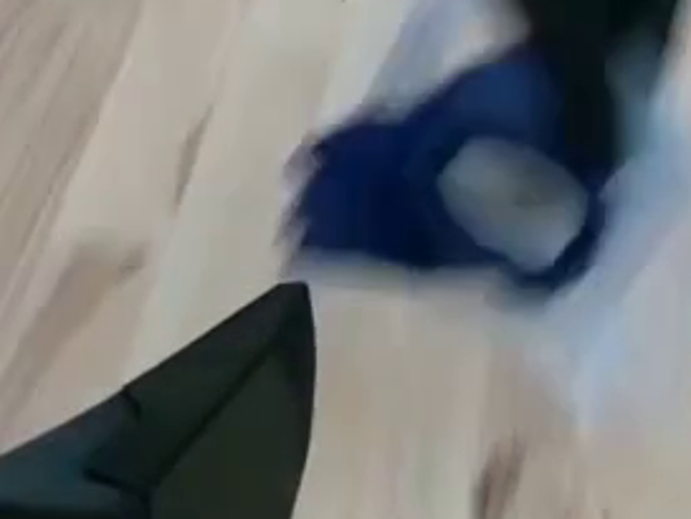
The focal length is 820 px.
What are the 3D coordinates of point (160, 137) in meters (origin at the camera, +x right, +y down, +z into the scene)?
(-0.076, -0.051, 0.351)

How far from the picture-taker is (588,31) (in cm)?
12.9

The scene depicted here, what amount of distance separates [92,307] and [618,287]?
0.208 metres

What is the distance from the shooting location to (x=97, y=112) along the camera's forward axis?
0.353 metres

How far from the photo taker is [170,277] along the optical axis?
1.074 feet

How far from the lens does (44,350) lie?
0.314 metres

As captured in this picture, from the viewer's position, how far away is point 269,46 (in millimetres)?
371

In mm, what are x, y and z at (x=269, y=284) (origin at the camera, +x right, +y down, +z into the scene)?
(-28, 9, 328)

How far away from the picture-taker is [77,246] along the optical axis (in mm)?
330

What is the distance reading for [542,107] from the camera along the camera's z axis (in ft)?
0.472

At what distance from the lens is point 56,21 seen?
1.213 feet

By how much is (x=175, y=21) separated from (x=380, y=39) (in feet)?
0.304

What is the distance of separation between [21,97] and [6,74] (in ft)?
0.044

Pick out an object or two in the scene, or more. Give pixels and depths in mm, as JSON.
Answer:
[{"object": "bandage", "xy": [449, 196], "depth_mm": 152}]

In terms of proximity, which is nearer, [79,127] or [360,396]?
[360,396]

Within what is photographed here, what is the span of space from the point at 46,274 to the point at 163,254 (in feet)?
0.139

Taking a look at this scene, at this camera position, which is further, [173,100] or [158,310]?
[173,100]

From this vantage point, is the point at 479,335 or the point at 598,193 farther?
the point at 479,335
